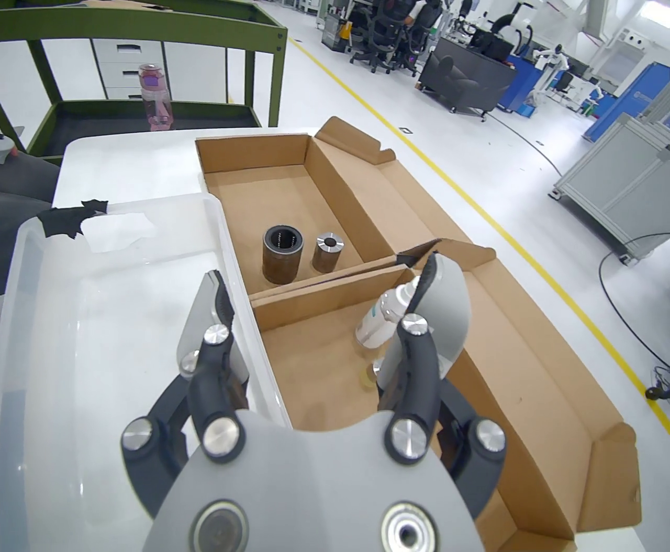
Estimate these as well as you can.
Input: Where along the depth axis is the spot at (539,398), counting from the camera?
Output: 12.2 inches
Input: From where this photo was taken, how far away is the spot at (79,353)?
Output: 10.3 inches
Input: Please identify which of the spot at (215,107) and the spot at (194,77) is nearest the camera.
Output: The spot at (215,107)
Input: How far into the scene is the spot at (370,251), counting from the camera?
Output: 15.6 inches
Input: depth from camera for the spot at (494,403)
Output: 10.2 inches
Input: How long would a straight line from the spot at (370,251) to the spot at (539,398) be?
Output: 11.9 inches
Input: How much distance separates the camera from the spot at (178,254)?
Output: 13.8 inches
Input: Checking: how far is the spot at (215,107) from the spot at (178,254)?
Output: 32.7 inches
